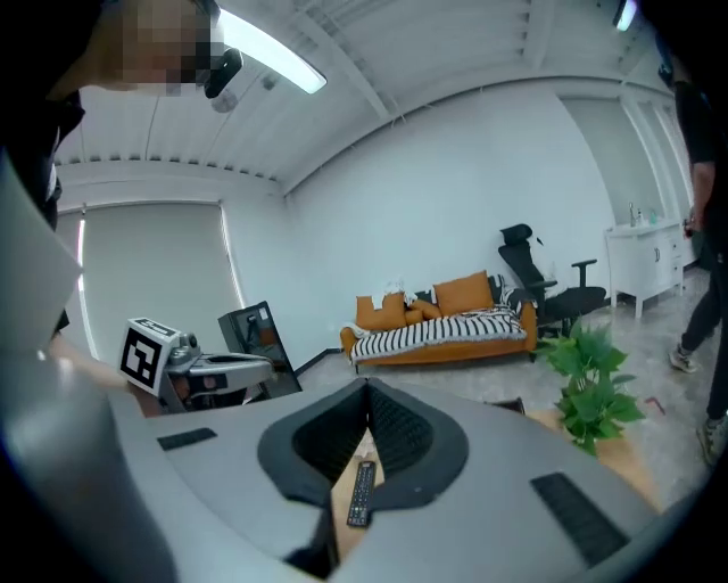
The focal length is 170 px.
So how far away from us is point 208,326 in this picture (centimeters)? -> 148.9
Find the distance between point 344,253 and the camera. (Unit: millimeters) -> 2256
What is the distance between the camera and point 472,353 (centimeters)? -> 114.1
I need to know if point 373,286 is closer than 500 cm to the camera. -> Yes.
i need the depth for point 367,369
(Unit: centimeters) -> 184.1
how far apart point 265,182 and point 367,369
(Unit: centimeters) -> 302.3
